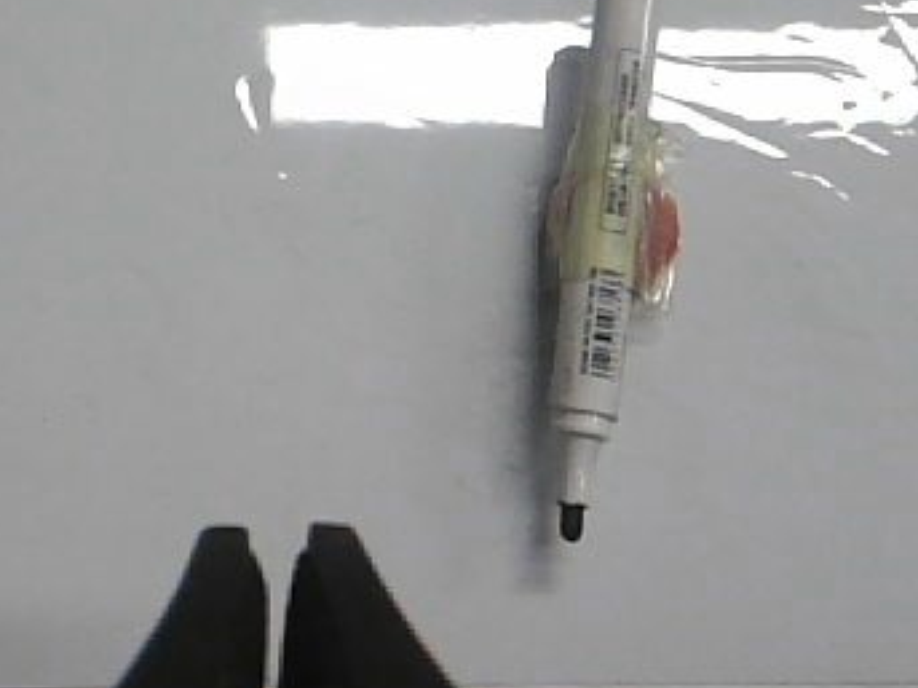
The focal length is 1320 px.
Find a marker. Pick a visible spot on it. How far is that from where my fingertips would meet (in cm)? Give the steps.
Where the fingertips would meet: pixel (275, 621), depth: about 11.6 cm
Marker: pixel (603, 178), depth: about 28.6 cm
Ahead = object depth - fingertip depth = 28.6 - 11.6 = 17.0 cm
Right of the fingertips: about 7.0 cm
Down from the fingertips: about -4.8 cm
Distance = sqrt(ahead^2 + right^2 + down^2) = sqrt(17.0^2 + 7.0^2 + (-4.8)^2) = 19.0 cm
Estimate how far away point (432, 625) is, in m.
0.283
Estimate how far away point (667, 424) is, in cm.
29.9
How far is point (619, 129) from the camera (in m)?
0.289
